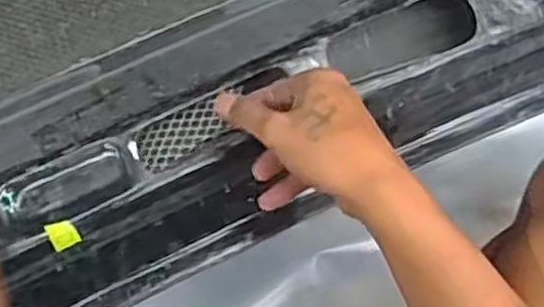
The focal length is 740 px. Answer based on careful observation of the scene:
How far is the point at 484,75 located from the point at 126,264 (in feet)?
1.055

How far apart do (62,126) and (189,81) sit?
98 mm

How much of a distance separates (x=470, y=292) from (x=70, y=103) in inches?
12.70

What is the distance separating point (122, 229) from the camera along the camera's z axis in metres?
0.526

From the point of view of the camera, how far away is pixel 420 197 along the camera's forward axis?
1.346 feet

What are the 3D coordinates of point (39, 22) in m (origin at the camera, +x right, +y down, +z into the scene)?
(-0.193, -0.109, 0.605)

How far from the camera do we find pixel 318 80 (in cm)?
45.8

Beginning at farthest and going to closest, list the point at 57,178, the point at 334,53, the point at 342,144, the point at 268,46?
the point at 334,53, the point at 268,46, the point at 57,178, the point at 342,144

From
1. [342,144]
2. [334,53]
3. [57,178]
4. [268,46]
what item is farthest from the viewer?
[334,53]

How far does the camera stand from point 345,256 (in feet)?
1.872

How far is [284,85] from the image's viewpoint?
50.8cm

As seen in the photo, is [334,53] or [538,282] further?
[334,53]

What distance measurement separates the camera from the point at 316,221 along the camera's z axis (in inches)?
22.57

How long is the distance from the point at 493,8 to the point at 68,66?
344 millimetres

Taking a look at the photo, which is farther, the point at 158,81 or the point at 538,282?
the point at 158,81

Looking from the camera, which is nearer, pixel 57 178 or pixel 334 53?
pixel 57 178

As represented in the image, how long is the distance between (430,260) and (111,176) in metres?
0.233

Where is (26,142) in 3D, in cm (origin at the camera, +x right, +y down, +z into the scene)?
(-17.7, -0.8, 52.5)

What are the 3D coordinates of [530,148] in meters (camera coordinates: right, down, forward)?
(0.214, -0.004, 0.624)

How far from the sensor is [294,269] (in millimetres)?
573

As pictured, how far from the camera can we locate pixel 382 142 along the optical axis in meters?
0.435

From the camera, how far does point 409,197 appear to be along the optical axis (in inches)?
16.09

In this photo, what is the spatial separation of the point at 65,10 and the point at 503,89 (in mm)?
371
